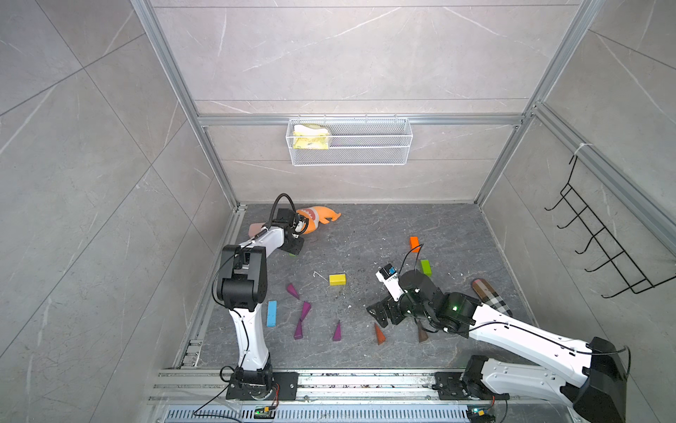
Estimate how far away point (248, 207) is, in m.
1.233
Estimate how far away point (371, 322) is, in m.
0.871
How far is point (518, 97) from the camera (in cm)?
90.0
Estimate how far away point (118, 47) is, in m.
0.636
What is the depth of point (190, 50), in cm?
78.0
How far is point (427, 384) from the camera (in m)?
0.763
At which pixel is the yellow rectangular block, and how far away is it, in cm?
(340, 280), 95.1 cm
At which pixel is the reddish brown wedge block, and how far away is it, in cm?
(381, 337), 82.4 cm
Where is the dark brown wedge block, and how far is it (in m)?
(423, 335), 0.820 m
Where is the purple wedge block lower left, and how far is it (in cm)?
(298, 334), 82.7 cm
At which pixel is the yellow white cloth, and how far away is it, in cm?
(306, 136), 88.4 cm
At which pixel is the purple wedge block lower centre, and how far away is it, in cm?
(337, 334), 83.2 cm
